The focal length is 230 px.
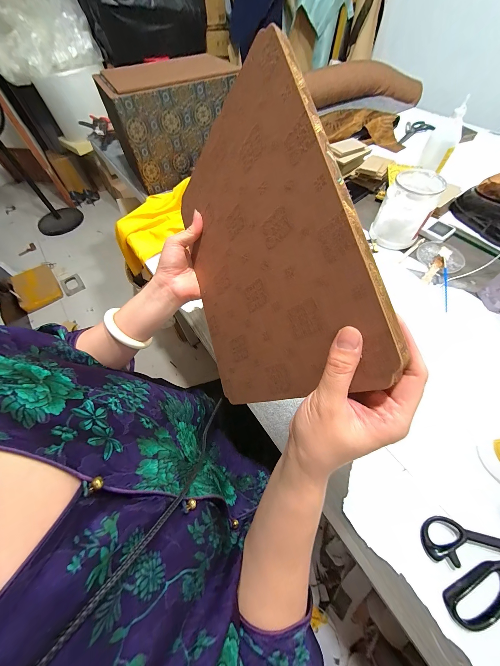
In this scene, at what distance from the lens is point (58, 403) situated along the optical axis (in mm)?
200

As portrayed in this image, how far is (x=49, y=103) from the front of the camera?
1.407m

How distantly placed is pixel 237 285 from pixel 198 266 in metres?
0.101

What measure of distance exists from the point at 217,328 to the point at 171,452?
163 millimetres

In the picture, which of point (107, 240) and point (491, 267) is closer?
point (491, 267)

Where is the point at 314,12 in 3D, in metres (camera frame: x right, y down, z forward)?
(0.396, -1.958, 1.432)

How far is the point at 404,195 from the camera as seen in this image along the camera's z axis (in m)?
0.526

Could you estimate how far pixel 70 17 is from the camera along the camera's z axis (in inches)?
46.65

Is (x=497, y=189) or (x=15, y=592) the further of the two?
(x=497, y=189)

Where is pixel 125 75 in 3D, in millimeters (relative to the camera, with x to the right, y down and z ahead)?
(-365, -754, 686)

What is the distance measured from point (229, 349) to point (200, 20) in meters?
2.109

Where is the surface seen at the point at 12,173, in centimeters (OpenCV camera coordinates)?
(-189.9, -127.4, 187.4)

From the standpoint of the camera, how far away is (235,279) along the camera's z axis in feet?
0.950

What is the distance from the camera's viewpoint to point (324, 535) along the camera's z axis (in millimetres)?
922

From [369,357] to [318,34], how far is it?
2.380 metres

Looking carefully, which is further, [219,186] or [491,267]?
[491,267]

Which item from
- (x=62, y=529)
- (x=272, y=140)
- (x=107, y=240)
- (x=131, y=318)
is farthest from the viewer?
(x=107, y=240)

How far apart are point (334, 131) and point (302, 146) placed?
965 mm

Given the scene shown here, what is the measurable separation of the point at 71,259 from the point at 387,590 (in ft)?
7.236

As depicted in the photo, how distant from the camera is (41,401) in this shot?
0.190 meters

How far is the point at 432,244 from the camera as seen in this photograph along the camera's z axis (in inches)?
24.00

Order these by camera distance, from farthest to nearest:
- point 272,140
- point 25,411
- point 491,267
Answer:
point 491,267
point 272,140
point 25,411

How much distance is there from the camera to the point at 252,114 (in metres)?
0.237
